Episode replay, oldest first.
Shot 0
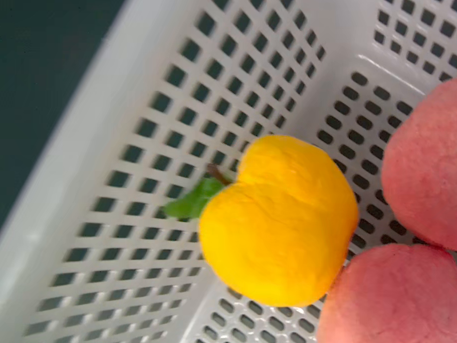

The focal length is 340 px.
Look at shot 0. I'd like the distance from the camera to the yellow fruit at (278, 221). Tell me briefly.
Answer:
I'd say 5.3 inches.
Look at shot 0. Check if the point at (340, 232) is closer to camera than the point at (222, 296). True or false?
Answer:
true
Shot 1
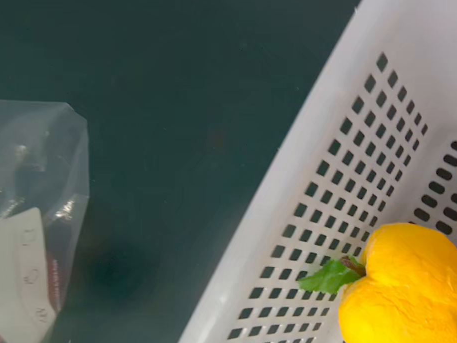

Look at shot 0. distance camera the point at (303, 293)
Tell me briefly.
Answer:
Approximately 5.2 inches.
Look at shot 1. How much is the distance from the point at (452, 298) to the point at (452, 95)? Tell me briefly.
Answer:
About 4.3 inches apart.
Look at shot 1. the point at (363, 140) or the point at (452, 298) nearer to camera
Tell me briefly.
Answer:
The point at (452, 298), by the look of it.
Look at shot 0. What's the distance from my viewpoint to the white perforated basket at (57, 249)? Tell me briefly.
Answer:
The depth is 5.5 inches.
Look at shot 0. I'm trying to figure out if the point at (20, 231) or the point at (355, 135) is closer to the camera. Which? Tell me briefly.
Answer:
The point at (20, 231).
